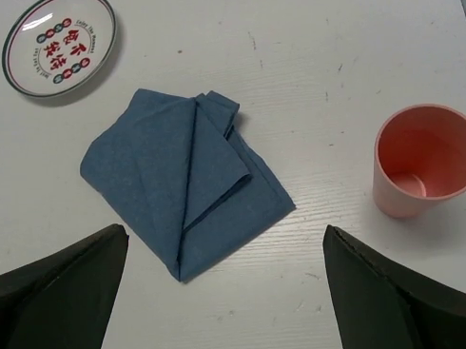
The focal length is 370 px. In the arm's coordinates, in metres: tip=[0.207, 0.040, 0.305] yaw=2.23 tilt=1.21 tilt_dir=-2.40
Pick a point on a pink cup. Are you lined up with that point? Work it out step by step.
Pink cup: pixel (428, 160)
Going straight down, the gripper lands at: (291, 286)
Error right in the picture ≈ 0.152 m
Error up in the picture ≈ 0.124 m
Picture right, in the arm's axes = (cos(yaw), sin(yaw)) = (cos(2.23), sin(2.23)) = (-0.612, 0.790)
Picture up, in the arm's axes = (-sin(yaw), cos(yaw)) = (-0.790, -0.612)
Move = error right × picture right + error up × picture up = 0.152 × (-0.612, 0.790) + 0.124 × (-0.790, -0.612) = (-0.191, 0.044) m
Goal = tip + move = (0.207, 0.040) + (-0.191, 0.044) = (0.016, 0.084) m
Distance to move = √((-0.191)² + 0.044²) = 0.196 m
Lined up (within 0.02 m)? 0.196 ≥ 0.02, so no
